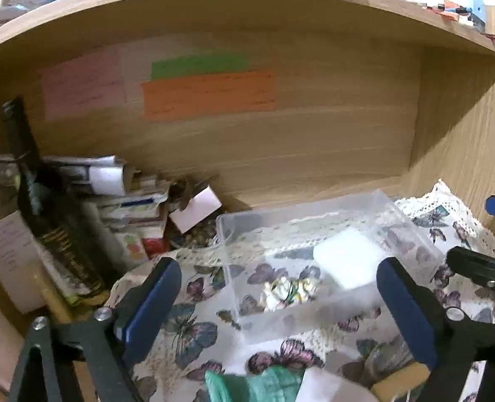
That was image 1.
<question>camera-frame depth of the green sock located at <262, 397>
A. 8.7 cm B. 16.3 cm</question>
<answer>B</answer>
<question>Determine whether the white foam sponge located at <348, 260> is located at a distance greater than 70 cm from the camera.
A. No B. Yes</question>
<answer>A</answer>
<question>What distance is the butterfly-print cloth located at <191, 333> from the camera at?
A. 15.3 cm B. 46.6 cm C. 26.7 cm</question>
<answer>C</answer>
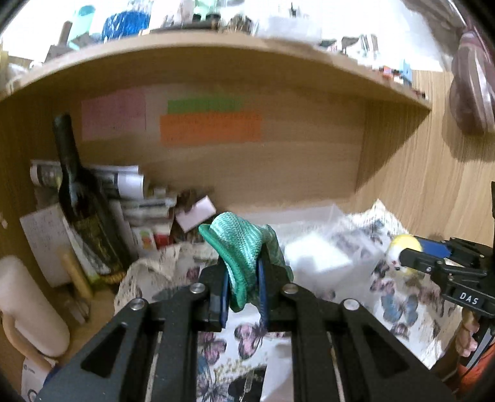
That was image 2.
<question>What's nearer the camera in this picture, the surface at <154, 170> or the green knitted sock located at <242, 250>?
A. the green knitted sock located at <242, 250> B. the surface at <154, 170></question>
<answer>A</answer>
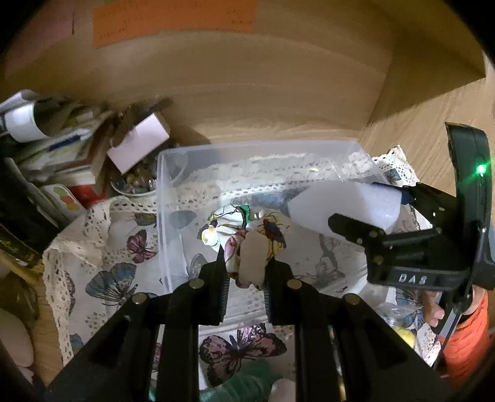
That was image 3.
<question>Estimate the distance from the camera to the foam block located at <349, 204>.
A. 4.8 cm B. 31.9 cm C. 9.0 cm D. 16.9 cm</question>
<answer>D</answer>
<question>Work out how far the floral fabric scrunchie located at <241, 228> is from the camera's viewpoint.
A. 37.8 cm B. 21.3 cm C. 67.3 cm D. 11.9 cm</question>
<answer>D</answer>
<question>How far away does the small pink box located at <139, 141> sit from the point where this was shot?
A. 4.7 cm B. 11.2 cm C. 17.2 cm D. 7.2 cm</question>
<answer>C</answer>
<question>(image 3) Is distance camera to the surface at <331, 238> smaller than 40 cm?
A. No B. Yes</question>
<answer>B</answer>
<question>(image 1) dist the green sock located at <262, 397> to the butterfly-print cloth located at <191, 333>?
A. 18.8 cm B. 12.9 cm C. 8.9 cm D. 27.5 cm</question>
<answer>B</answer>
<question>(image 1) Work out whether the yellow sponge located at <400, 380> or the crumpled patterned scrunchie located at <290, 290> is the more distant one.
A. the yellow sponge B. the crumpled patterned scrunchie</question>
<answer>B</answer>
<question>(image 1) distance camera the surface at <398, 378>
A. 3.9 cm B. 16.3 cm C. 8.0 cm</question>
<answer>B</answer>
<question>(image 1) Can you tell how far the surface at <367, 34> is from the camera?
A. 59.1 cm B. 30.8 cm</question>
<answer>B</answer>
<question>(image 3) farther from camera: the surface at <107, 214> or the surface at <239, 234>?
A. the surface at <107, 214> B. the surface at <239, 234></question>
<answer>A</answer>
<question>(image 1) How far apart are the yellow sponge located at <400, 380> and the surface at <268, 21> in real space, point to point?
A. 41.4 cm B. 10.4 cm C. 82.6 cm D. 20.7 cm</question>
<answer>A</answer>
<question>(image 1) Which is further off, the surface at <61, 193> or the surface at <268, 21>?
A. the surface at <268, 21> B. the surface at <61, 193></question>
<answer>A</answer>
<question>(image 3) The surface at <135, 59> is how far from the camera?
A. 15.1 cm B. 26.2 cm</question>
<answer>A</answer>
